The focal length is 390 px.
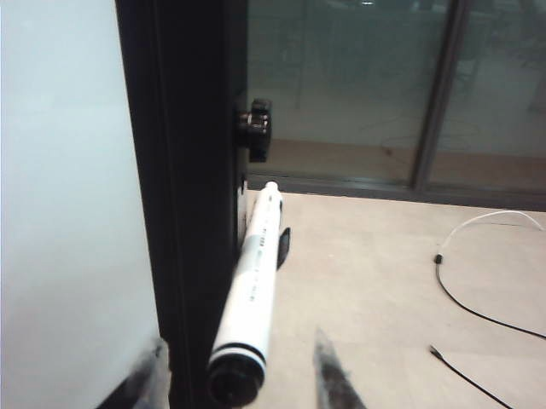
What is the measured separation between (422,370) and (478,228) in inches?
37.54

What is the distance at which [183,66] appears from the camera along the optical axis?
0.111m

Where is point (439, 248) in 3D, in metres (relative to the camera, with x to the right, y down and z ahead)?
(0.687, 0.192, 1.652)

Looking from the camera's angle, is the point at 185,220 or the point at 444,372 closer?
the point at 185,220

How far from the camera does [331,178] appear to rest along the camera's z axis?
1.958m

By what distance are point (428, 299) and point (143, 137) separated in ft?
4.617

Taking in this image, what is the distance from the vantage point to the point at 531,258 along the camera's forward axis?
64.41 inches

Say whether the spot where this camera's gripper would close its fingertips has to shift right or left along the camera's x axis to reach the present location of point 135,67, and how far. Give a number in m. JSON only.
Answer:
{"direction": "left", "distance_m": 0.035}

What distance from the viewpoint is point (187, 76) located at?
0.367 ft

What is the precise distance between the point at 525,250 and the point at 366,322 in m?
0.911

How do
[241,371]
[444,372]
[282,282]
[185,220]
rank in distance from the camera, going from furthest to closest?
[282,282] → [444,372] → [185,220] → [241,371]

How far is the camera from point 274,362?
3.603 ft

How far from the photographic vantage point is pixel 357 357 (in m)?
1.129

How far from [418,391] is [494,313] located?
475 millimetres

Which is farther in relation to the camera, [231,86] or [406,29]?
[406,29]

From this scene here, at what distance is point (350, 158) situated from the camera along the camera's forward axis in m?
1.904

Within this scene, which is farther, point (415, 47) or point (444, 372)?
point (415, 47)

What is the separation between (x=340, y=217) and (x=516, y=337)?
2.708ft

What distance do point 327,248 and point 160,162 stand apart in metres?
1.496

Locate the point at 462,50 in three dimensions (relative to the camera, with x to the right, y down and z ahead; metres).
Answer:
(0.767, -0.633, 1.617)

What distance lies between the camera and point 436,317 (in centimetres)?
129.1

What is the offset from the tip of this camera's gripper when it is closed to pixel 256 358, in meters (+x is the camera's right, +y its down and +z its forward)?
(0.003, 0.004, 0.008)

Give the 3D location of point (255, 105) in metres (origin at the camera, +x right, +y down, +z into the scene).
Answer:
(-0.008, -0.033, 0.131)

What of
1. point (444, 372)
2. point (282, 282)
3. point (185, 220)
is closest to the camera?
point (185, 220)

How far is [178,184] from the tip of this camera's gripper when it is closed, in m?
0.061

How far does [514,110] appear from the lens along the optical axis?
1.734 meters

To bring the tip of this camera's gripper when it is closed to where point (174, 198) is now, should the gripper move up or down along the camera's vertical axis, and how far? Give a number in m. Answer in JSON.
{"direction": "up", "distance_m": 0.039}
